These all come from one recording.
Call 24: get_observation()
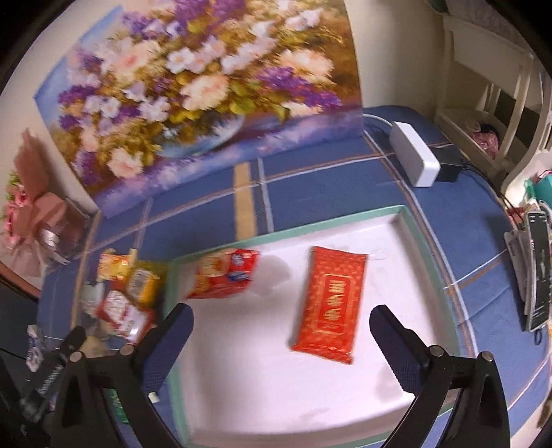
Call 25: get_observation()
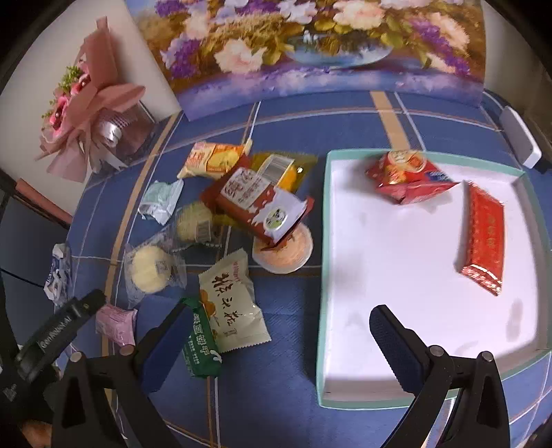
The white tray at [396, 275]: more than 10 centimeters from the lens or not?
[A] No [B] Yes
B
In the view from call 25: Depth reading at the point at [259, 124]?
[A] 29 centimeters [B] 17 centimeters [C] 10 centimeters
A
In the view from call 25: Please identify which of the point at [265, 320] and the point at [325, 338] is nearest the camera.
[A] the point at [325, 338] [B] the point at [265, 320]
A
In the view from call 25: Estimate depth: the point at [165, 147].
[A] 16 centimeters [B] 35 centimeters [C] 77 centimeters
B
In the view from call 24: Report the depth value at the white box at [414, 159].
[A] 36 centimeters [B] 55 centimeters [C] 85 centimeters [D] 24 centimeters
D
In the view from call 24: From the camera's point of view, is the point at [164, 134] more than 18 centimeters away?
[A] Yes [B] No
A
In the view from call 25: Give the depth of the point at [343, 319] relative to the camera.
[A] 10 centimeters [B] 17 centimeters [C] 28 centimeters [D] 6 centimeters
B
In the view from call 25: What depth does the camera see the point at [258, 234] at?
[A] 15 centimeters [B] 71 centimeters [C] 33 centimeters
A
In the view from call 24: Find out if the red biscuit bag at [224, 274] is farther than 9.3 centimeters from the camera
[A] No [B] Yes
B
